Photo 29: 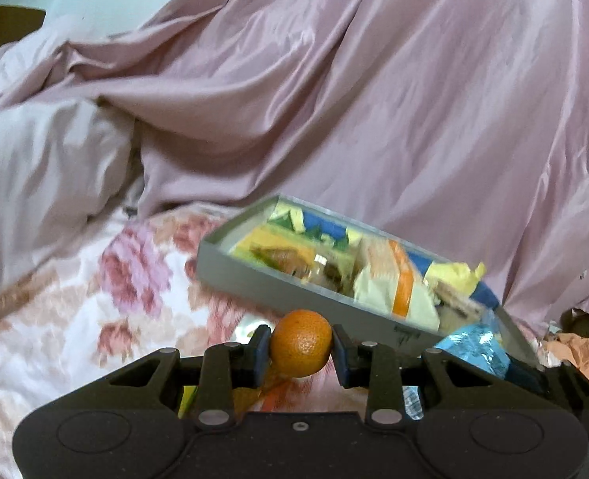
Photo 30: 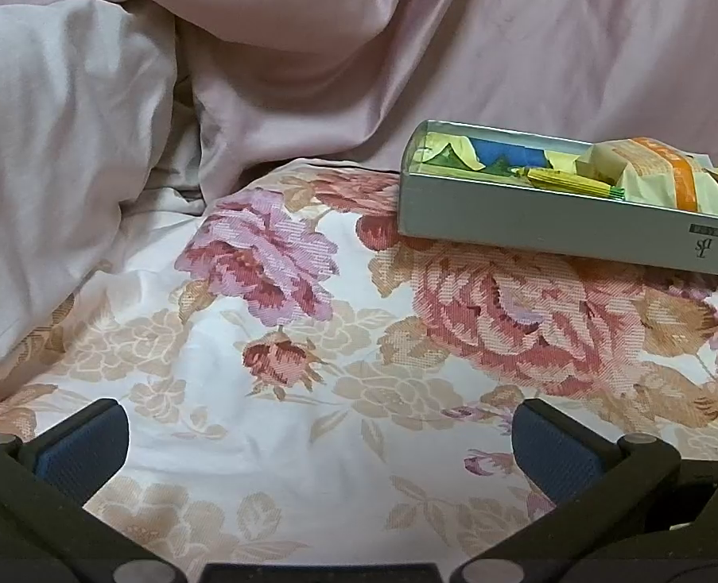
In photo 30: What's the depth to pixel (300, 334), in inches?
Roughly 13.5 in from the viewpoint.
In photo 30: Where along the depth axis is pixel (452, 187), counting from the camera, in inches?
Depth: 12.6 in.
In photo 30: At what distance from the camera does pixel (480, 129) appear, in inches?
Close to 21.3 in.
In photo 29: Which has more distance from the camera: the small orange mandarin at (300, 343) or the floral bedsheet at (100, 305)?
The floral bedsheet, it's more distant.
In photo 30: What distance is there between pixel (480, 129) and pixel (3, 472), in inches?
Estimated: 20.8 in.
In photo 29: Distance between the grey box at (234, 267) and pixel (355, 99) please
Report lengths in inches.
It comes to 17.5 in.
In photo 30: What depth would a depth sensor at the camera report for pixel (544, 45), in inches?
Its depth is about 23.8 in.
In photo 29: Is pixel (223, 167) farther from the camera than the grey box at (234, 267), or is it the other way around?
I think pixel (223, 167).
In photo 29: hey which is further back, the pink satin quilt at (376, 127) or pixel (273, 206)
The pink satin quilt at (376, 127).
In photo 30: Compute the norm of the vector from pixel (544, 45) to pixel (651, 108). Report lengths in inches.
5.6 in
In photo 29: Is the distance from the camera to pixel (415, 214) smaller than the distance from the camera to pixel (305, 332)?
No.
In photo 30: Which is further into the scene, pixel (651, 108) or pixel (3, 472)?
It would be pixel (651, 108).
